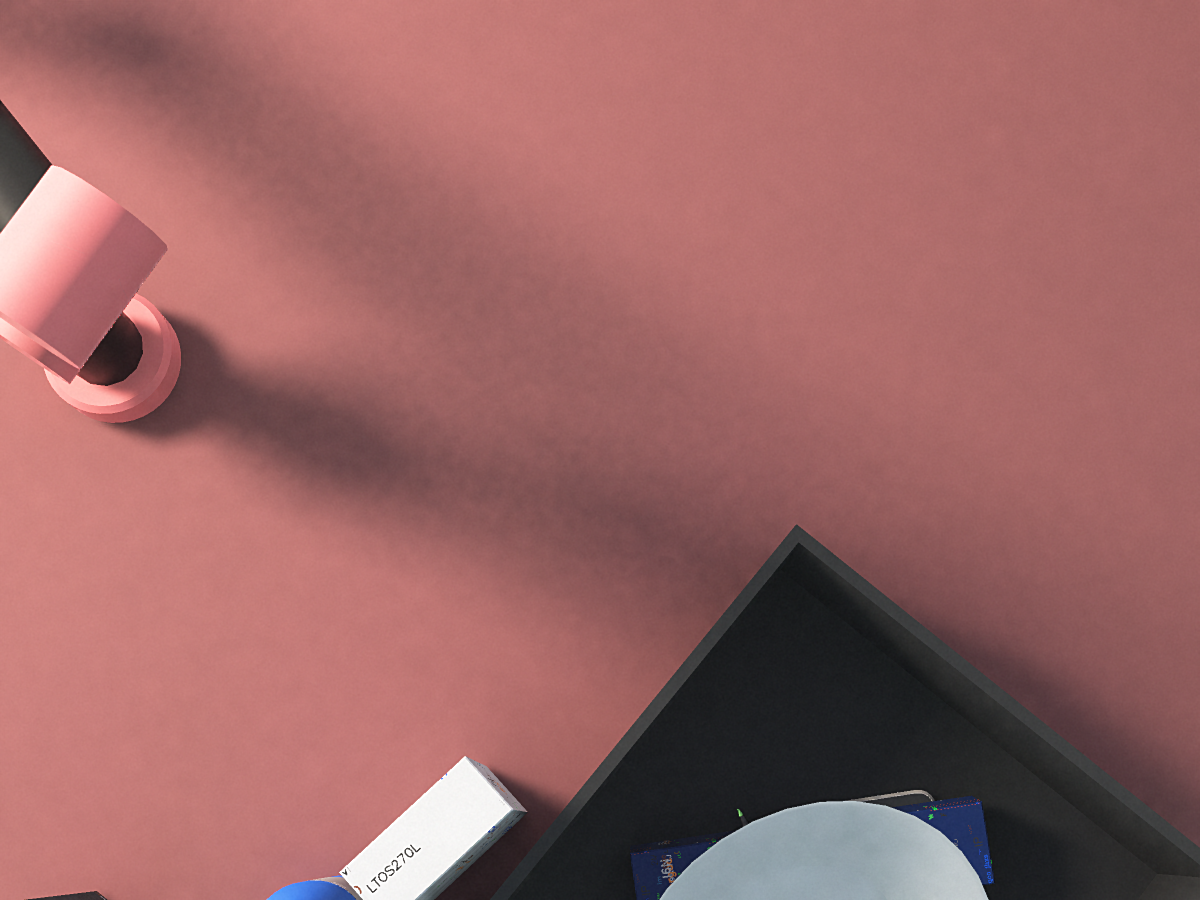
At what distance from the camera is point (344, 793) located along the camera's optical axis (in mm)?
1171

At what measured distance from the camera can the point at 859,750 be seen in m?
1.171

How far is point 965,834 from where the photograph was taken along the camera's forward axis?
1.115 meters

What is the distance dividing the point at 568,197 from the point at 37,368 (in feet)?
1.152

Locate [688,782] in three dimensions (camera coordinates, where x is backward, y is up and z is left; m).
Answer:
(-1.168, -0.199, -0.053)

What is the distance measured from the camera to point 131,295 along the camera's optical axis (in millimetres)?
852

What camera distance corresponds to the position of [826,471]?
1206mm

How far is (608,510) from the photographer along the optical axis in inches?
47.35

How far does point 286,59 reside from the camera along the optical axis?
126.1cm

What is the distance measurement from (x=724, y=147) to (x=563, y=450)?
223 mm

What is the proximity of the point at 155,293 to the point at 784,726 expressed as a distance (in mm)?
477

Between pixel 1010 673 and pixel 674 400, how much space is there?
10.41 inches

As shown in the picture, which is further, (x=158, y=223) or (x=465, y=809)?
(x=158, y=223)

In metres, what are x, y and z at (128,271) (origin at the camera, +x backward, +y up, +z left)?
(-0.836, 0.077, 0.203)

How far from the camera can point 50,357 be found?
3.487 ft

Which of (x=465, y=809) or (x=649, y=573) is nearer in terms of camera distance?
(x=465, y=809)

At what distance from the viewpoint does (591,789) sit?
105.2 centimetres

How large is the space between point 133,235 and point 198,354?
1.302 ft

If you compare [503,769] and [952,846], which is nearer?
[952,846]

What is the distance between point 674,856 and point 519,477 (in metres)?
0.252

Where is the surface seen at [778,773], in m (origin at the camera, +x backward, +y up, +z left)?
(-1.169, -0.194, -0.107)
